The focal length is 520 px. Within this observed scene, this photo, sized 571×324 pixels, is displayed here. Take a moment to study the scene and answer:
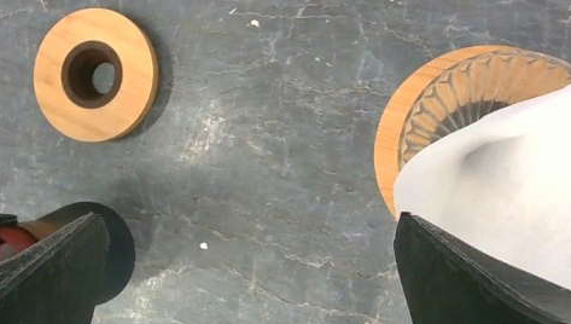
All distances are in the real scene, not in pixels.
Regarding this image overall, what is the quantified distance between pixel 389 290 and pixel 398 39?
21.1 centimetres

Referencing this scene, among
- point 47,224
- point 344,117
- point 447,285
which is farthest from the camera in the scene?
point 344,117

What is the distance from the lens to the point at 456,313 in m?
0.108

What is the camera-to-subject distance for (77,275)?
0.407 feet

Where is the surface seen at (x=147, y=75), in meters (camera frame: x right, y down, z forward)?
(-0.121, -0.076, 0.451)

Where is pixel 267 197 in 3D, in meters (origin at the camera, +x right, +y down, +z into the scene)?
(-0.016, 0.032, 0.461)

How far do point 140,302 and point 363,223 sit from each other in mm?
222

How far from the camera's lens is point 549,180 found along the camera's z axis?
197 mm

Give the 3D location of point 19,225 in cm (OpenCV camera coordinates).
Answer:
(-18.3, 4.4, 34.8)

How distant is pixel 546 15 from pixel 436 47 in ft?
0.281

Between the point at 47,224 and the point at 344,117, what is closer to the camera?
the point at 47,224

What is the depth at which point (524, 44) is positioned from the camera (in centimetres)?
42.3

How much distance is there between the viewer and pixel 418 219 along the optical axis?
0.137m

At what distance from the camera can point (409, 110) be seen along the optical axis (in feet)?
0.966

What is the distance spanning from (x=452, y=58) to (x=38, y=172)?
400 millimetres

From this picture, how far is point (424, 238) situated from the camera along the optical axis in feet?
0.422

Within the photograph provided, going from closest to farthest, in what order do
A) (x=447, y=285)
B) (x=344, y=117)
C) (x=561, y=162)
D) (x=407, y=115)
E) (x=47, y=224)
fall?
(x=447, y=285) → (x=561, y=162) → (x=407, y=115) → (x=47, y=224) → (x=344, y=117)

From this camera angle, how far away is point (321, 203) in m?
0.453

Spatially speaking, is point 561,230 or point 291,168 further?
point 291,168

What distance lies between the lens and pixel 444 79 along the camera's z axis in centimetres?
29.1

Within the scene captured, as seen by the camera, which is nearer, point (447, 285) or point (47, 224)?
point (447, 285)

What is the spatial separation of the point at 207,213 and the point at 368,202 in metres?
0.144

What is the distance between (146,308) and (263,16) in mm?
290
